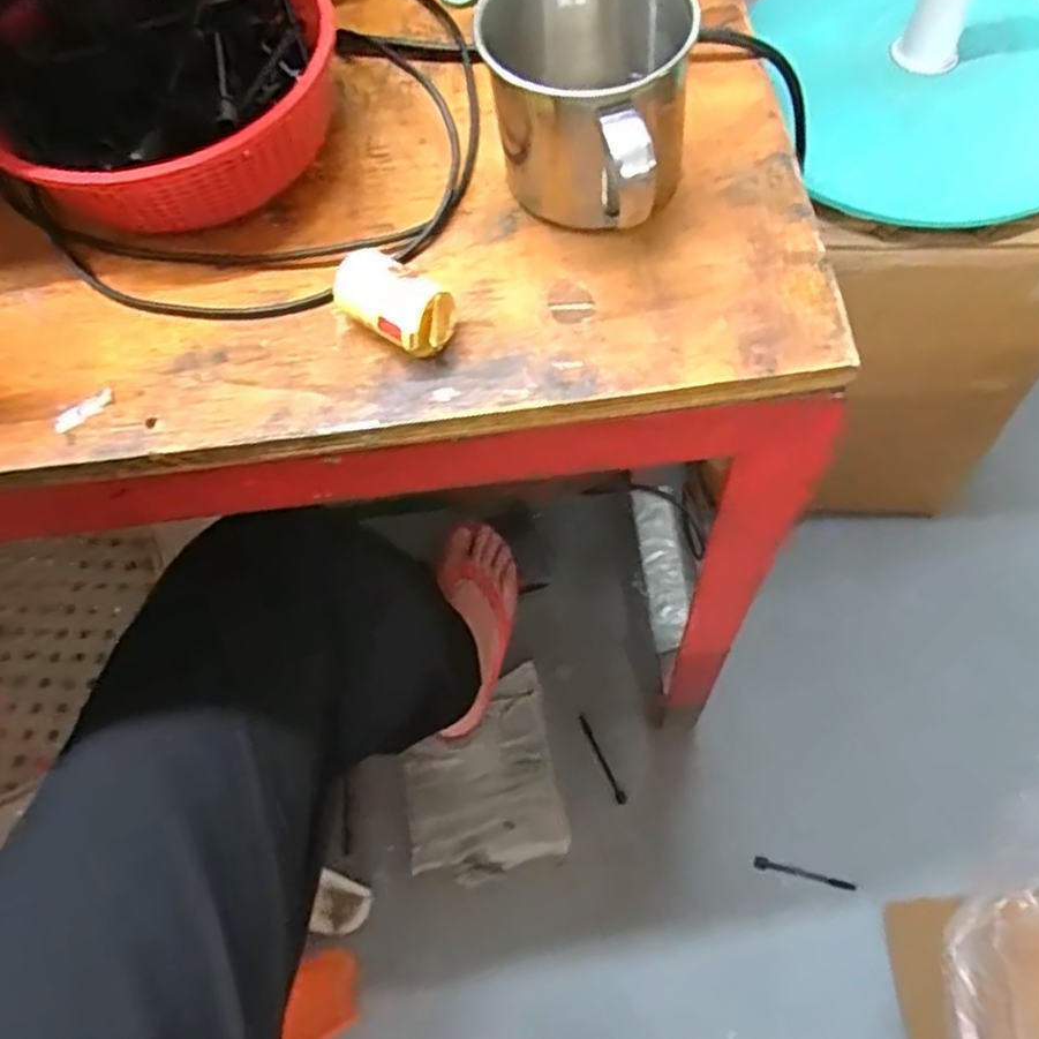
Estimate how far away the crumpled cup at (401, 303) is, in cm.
29.4
